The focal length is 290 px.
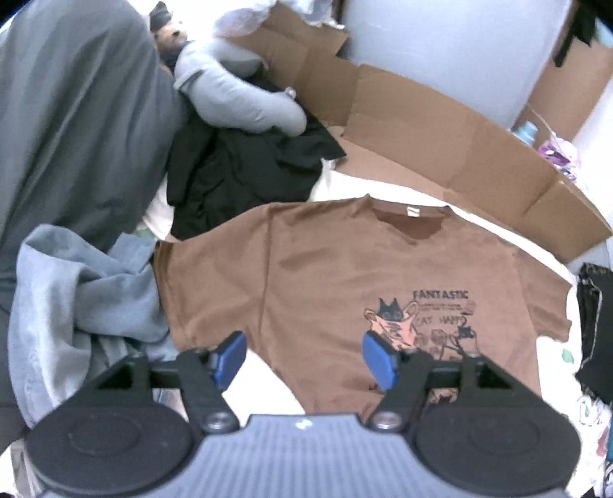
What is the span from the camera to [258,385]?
36.4 centimetres

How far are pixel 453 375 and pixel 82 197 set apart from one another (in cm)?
46.1

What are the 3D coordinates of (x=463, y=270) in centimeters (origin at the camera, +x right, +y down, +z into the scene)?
(29.7, 1.0, 47.3)

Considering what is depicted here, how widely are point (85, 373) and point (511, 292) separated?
27.74 inches

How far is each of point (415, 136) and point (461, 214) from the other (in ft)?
0.706

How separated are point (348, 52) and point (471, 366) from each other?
2.151 feet

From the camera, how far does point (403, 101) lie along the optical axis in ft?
1.744

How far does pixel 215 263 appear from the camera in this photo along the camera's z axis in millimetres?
401

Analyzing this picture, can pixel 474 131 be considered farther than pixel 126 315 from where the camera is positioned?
Yes

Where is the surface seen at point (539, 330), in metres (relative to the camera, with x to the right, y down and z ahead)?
(0.497, 0.140, 0.434)

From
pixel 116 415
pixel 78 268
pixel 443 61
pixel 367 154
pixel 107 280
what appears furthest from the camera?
pixel 367 154

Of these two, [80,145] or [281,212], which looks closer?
[80,145]

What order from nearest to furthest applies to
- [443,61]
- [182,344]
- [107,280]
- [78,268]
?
[78,268], [107,280], [182,344], [443,61]

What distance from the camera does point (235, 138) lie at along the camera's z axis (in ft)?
1.412

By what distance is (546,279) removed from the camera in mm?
489

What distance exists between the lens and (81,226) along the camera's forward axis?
1.059ft

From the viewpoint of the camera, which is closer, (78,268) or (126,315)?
(78,268)

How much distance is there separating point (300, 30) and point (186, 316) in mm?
603

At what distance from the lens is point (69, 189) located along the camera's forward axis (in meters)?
0.281

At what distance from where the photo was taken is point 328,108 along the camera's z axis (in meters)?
0.628

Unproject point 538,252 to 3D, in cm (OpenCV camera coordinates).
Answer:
(58.9, -3.2, 53.2)

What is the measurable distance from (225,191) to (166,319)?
218mm

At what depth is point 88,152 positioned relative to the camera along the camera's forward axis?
28.8 centimetres
